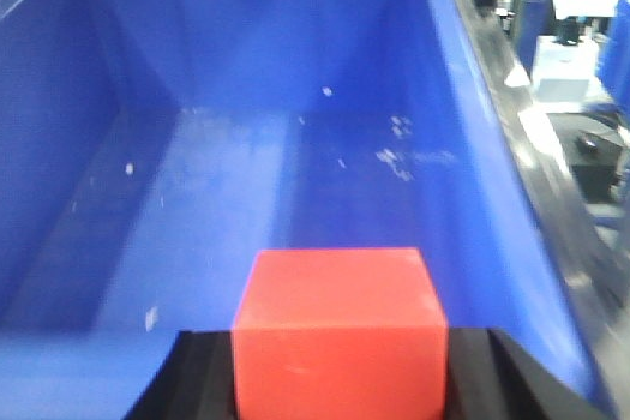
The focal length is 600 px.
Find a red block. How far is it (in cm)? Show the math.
Location: (339, 363)
Edge pixels: (234, 373), (445, 373)
Size in pixels = 445 - 234 = 211 px
Actual size ≈ 3.4 cm
Depth = focal length × actual size / size in pixels = 600 × 3.4 / 211 = 9.7 cm
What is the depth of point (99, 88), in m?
0.613
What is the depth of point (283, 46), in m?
0.629
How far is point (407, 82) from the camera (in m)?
0.602
